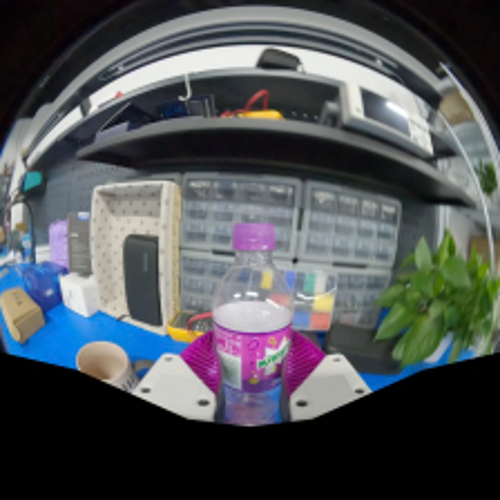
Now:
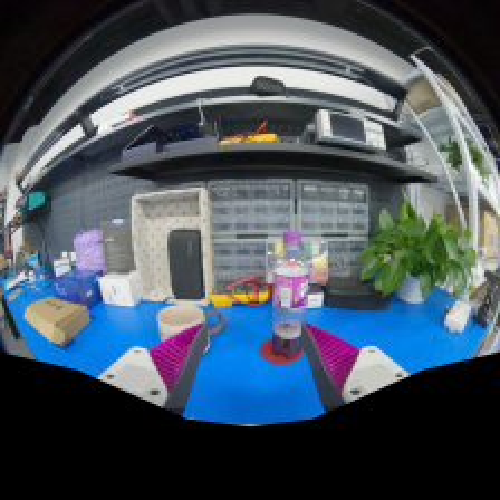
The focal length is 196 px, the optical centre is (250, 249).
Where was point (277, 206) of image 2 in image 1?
[274, 216]
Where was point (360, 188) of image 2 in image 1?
[391, 204]
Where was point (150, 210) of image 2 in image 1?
[116, 206]
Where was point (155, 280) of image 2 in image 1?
[116, 289]
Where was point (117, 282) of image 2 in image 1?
[72, 286]
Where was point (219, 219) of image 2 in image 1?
[193, 226]
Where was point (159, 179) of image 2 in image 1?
[140, 169]
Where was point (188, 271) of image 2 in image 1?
[143, 290]
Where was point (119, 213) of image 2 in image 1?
hidden
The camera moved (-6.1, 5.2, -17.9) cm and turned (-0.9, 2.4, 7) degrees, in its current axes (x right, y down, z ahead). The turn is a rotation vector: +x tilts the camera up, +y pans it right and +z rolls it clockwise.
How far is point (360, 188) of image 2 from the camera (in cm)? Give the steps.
Match in image 1: (391, 204)
Lens distortion: too large to triangulate
Depth by eye: about 58.7 cm
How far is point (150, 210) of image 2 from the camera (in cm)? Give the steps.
Match in image 1: (116, 206)
Lens distortion: too large to triangulate
Depth by eye: about 59.8 cm
